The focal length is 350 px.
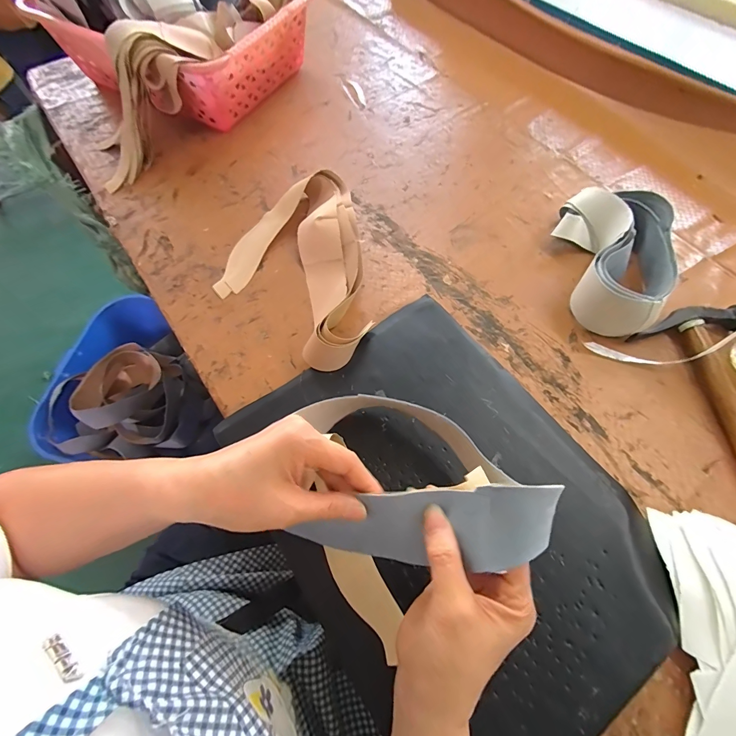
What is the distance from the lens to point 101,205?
1.824 feet

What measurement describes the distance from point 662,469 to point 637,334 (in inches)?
6.37

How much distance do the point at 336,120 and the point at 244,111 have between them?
0.528 ft

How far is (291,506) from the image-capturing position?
234 mm

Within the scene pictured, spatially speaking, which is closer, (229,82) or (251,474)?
(251,474)

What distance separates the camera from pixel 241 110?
620mm

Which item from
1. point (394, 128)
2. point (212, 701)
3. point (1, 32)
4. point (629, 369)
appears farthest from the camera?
point (1, 32)

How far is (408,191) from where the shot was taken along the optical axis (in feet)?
1.878

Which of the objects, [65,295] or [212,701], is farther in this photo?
[65,295]

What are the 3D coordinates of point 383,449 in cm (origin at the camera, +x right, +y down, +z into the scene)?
(1.7, 8.8, 38.4)

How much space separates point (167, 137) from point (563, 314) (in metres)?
0.707

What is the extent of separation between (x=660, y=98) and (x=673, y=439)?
622 millimetres

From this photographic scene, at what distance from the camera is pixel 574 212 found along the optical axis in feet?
1.677

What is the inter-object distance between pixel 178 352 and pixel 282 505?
102.7 cm

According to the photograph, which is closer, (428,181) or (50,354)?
(428,181)

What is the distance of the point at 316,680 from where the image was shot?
0.338m

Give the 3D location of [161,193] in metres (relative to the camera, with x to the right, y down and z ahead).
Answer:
(-0.330, -0.280, 0.568)

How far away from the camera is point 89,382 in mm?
895

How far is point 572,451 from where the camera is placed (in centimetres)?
38.3

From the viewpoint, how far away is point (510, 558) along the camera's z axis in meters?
0.230

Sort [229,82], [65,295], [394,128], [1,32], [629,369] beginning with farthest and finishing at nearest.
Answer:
1. [65,295]
2. [1,32]
3. [394,128]
4. [229,82]
5. [629,369]

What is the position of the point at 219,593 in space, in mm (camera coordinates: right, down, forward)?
(-165, 251, 395)

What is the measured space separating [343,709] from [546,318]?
51.2cm
